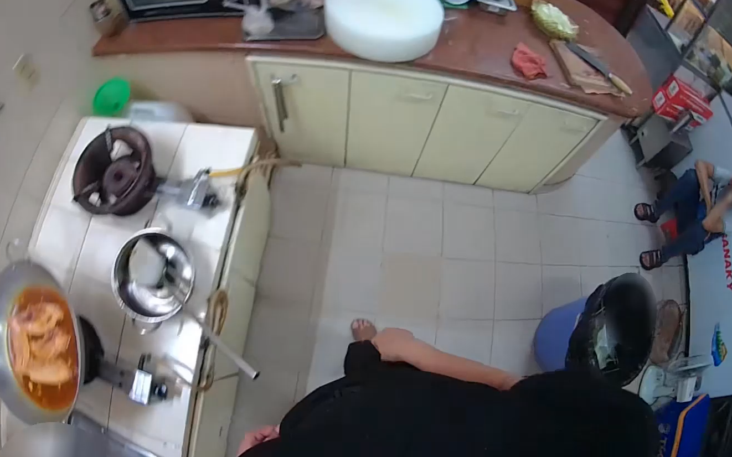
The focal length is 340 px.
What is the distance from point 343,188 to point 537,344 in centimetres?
125.9

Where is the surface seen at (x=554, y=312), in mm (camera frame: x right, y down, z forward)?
(892, 420, 1394)

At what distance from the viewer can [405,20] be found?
0.913 metres

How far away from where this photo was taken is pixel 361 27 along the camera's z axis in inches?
36.19

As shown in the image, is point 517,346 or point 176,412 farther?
point 517,346

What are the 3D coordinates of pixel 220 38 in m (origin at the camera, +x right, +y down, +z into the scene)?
(-0.547, -0.721, 1.068)

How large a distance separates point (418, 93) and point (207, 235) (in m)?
0.841

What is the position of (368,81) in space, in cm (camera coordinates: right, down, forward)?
(1.7, -51.2, 112.0)

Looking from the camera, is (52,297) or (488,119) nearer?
(52,297)

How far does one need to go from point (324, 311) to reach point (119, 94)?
1323 mm

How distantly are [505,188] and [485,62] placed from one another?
0.844 m

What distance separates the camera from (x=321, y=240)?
163.7 centimetres

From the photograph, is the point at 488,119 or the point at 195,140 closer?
the point at 195,140

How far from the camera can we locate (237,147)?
0.967 m

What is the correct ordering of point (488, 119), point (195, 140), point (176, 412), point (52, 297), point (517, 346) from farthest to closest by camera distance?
1. point (517, 346)
2. point (488, 119)
3. point (195, 140)
4. point (176, 412)
5. point (52, 297)

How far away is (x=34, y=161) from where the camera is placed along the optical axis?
2.385 ft

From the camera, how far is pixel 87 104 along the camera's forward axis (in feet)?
3.217

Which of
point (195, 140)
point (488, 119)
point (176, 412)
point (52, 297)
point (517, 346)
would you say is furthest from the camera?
point (517, 346)

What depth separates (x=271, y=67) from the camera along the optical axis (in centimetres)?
106.9

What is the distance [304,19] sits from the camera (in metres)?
1.008

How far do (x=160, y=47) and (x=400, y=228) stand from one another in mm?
1354

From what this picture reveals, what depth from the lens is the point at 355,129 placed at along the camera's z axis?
1410 mm

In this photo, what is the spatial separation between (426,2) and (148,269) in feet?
3.825
